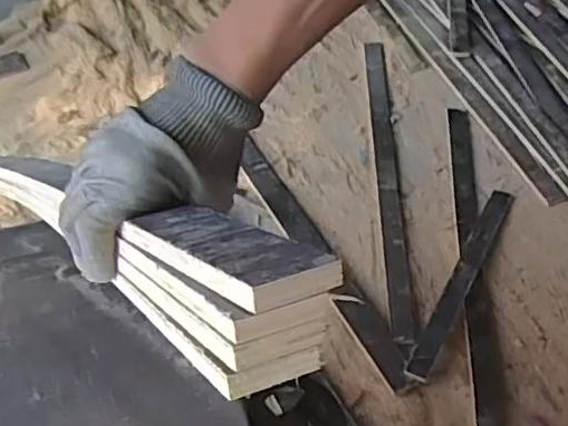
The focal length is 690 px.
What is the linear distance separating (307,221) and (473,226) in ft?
1.35

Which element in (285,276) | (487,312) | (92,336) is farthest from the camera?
(487,312)

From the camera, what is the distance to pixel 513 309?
5.086 ft

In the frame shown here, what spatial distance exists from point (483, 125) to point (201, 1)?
1.00m

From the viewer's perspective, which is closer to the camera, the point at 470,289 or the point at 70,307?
the point at 70,307

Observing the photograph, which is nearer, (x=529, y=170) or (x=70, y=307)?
(x=70, y=307)

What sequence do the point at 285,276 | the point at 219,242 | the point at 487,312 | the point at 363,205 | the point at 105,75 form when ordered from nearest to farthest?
1. the point at 285,276
2. the point at 219,242
3. the point at 487,312
4. the point at 363,205
5. the point at 105,75

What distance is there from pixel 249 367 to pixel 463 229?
146.8 centimetres

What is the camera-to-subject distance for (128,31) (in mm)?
2135

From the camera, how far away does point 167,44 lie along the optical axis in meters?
2.13

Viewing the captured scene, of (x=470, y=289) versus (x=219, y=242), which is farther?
(x=470, y=289)

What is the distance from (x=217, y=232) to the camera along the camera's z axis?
1.255ft

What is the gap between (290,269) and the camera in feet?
1.02

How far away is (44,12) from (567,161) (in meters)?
1.51

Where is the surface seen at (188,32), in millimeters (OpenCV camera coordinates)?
(-295, -554, 2215)

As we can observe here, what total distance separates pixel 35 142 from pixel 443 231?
1.08 metres

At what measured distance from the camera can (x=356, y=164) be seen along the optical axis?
1871mm

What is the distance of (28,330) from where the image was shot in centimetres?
66.2

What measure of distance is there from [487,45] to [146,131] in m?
1.90

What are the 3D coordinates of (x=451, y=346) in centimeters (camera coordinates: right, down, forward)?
(36.6, 29.1, 148.0)

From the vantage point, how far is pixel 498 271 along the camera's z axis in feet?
5.30

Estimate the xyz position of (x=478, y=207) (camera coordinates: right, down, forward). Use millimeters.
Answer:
(494, -12, 1746)

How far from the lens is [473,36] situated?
2178 millimetres
